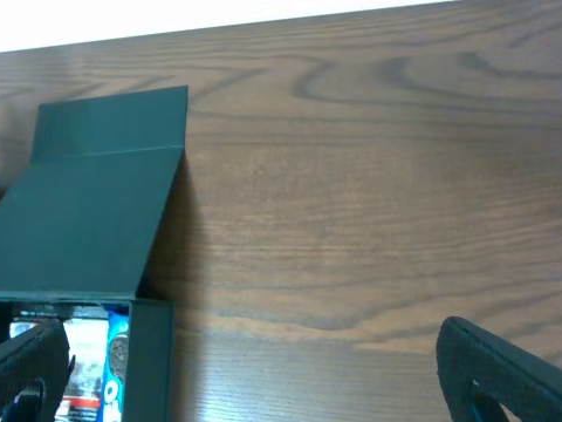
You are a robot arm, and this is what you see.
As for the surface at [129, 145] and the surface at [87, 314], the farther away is the surface at [129, 145].
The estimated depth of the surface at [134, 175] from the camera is 0.390 m.
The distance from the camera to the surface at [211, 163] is 0.403 m.
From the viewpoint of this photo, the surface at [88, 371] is 0.350 m away.
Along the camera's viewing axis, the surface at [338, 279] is 0.354 m out.
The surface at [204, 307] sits 0.364 m from the camera.
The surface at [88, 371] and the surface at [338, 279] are 0.255 m apart.
